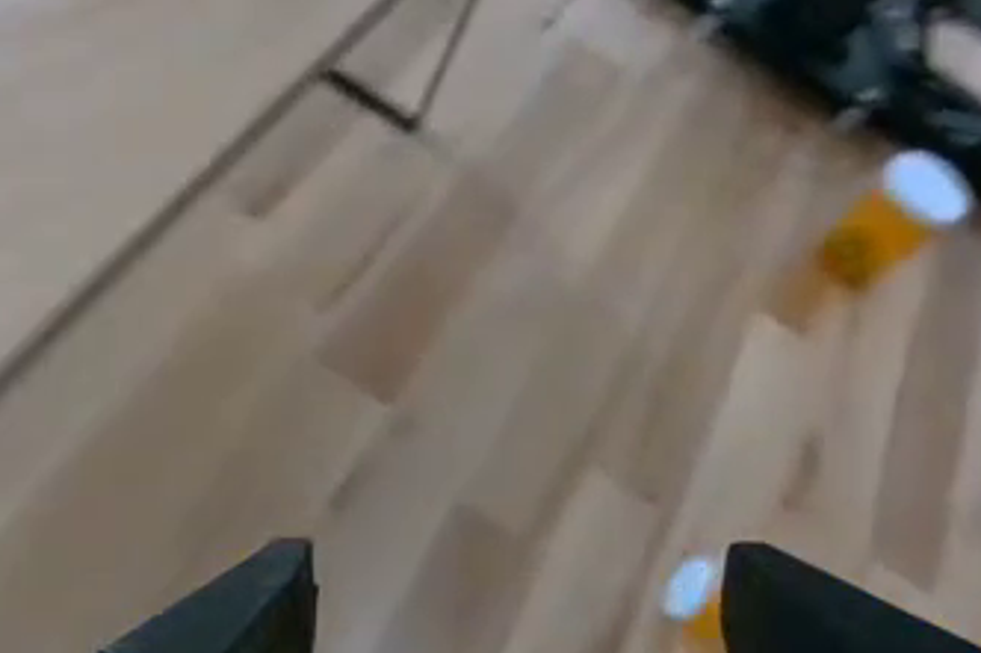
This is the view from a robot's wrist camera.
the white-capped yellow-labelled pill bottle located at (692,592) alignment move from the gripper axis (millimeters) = 90 right, 150 down
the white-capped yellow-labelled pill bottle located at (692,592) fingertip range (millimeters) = 313
